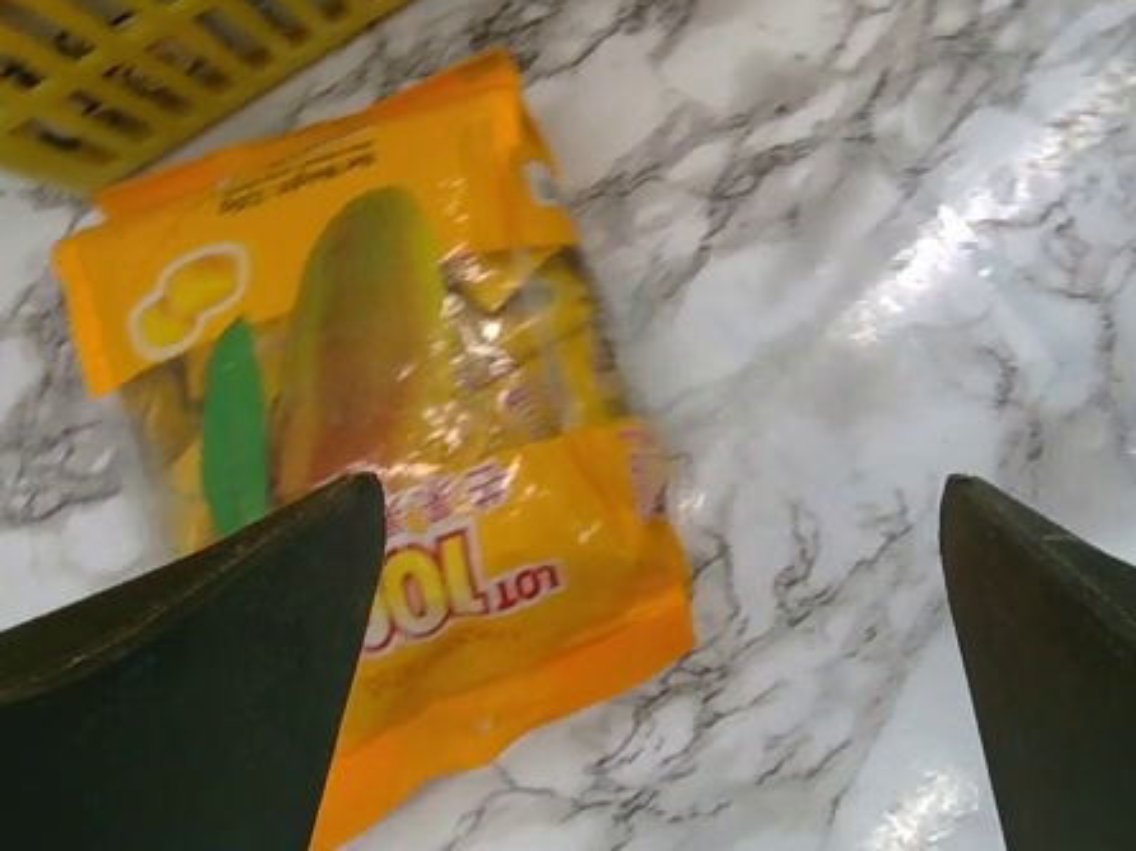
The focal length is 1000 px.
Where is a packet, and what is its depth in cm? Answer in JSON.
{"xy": [345, 296], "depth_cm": 24.4}
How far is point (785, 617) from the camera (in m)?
0.298
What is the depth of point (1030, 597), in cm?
11.1
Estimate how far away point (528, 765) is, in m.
0.295
